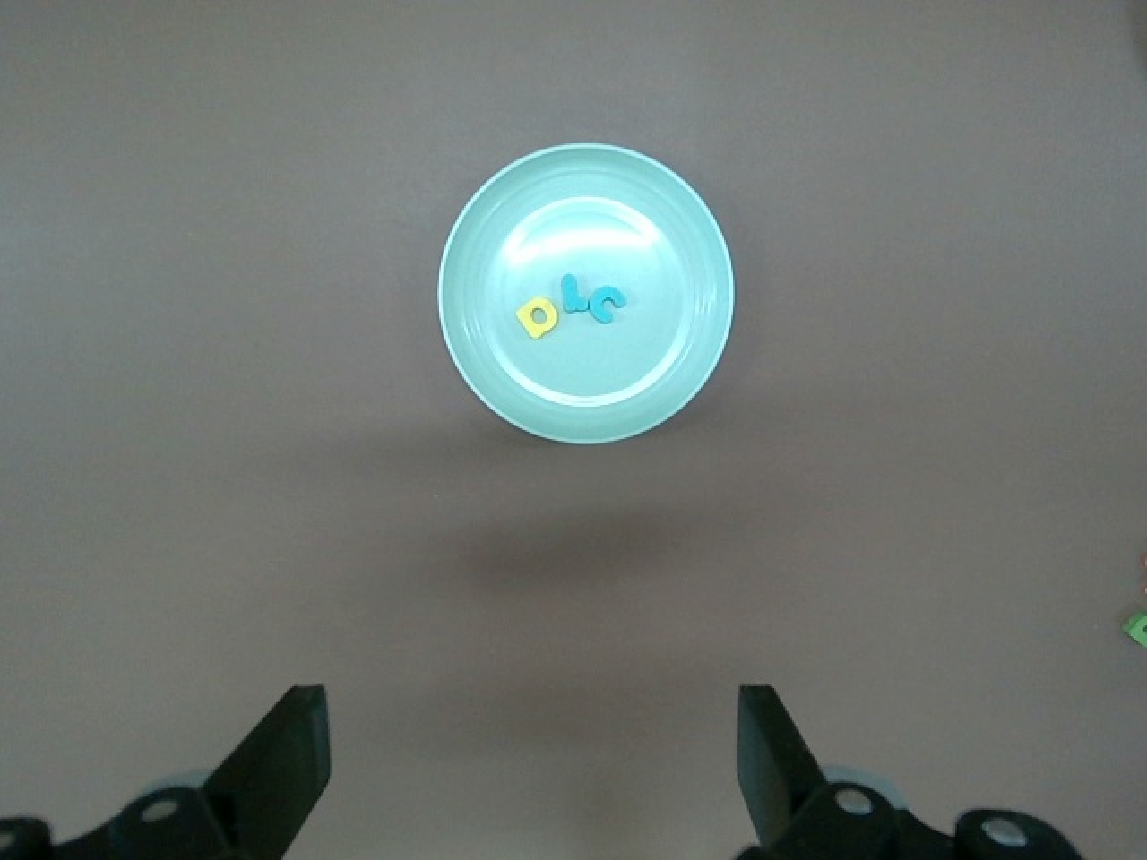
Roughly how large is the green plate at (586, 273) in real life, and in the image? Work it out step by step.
Real size ≈ 19.7 cm
Edges: (586, 144), (586, 441)
Size in pixels = 441 - 144 = 297 px
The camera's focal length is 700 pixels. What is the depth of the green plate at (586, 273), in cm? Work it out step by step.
Distance from the camera = focal length × real size / size in pixels = 700 × 19.7 / 297 = 46.4 cm
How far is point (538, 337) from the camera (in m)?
0.488
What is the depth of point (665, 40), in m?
0.458
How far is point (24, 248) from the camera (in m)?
0.474
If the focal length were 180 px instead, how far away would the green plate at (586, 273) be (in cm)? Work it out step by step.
Distance from the camera = focal length × real size / size in pixels = 180 × 19.7 / 297 = 11.9 cm
